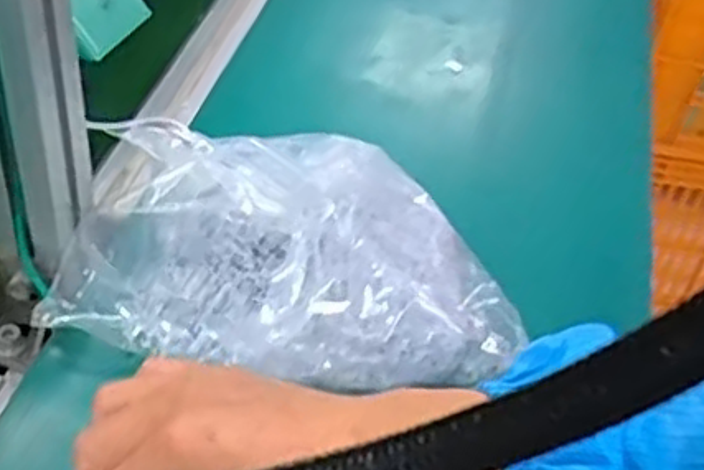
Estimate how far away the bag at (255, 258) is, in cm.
51.0
